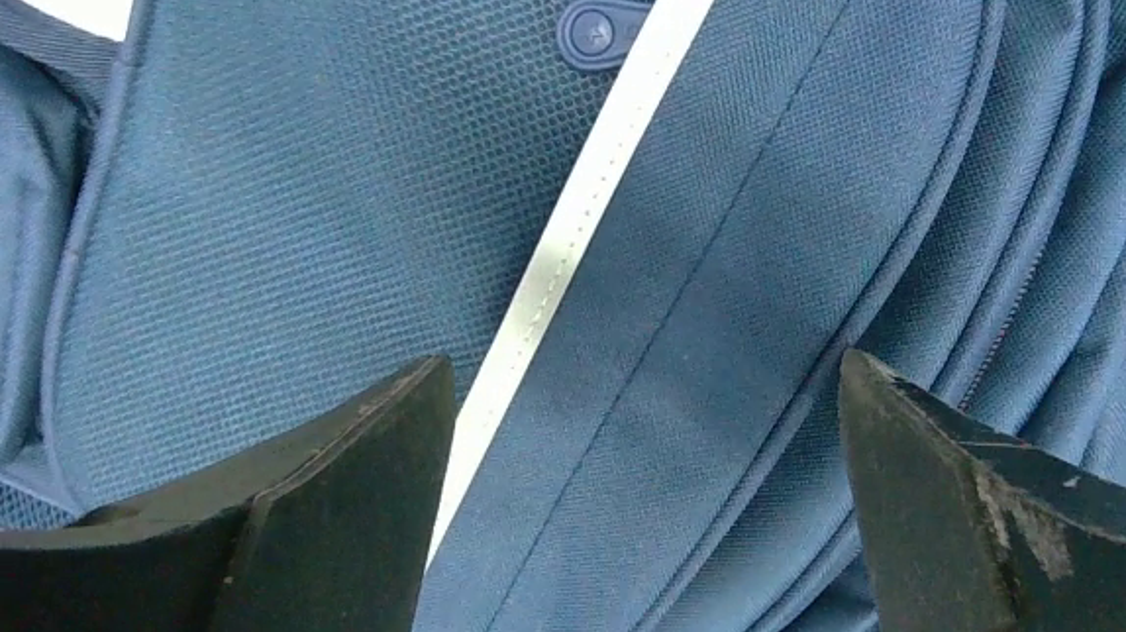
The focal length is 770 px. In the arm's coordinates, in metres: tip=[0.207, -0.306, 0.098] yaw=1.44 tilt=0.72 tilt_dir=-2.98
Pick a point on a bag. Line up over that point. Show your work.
Bag: at (905, 122)
Going straight down, the gripper lands at: (650, 365)
Offset right in the image ≈ 0.047 m
Offset up in the image ≈ 0.048 m
Image right, in the arm's axes = (cos(yaw), sin(yaw)) = (cos(1.44), sin(1.44)) = (0.130, 0.991)
Image up, in the arm's axes = (-sin(yaw), cos(yaw)) = (-0.991, 0.130)
Move = offset right × image right + offset up × image up = 0.047 × (0.130, 0.991) + 0.048 × (-0.991, 0.130) = (-0.041, 0.053) m
Goal = tip + move = (0.207, -0.306) + (-0.041, 0.053) = (0.166, -0.253) m
Length of the move = √((-0.041)² + 0.053²) = 0.067 m
Already lined up (within 0.02 m)? 0.067 ≥ 0.02, so no
